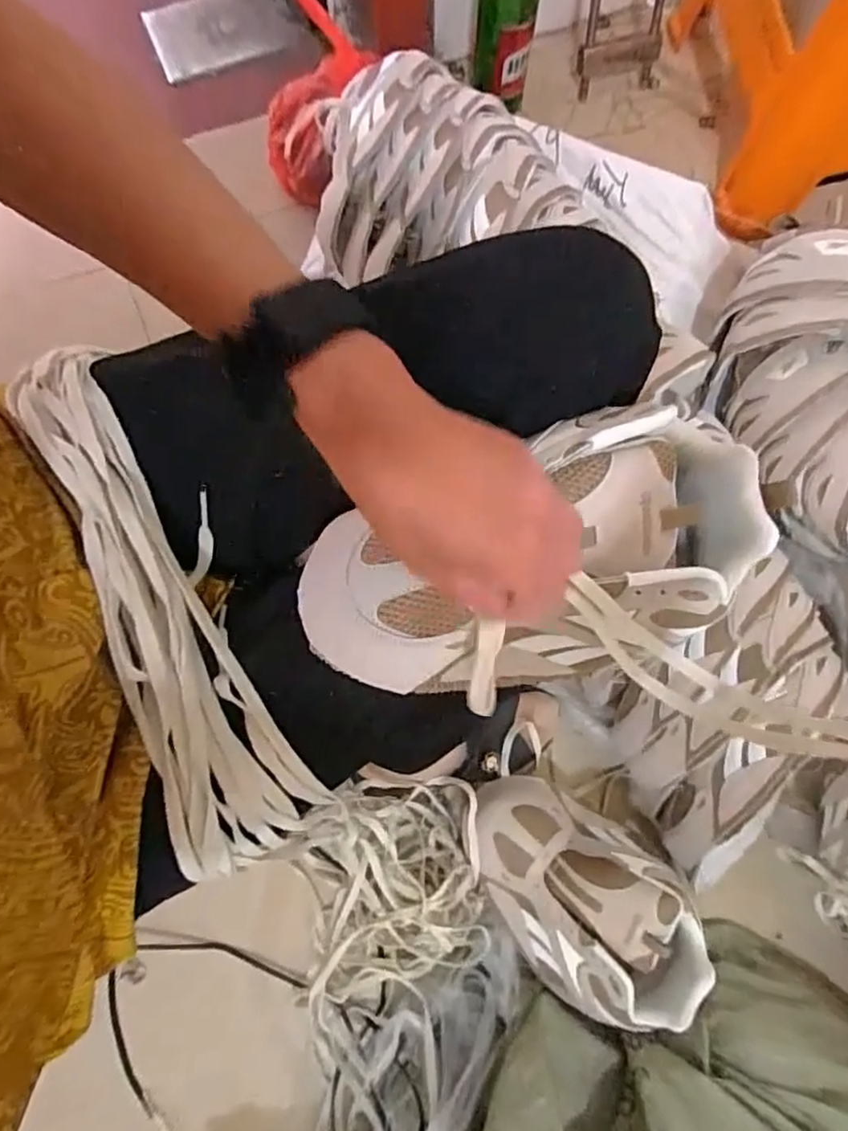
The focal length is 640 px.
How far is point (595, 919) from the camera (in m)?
0.539
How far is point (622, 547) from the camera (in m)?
0.296
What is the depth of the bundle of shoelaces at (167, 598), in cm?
36.8
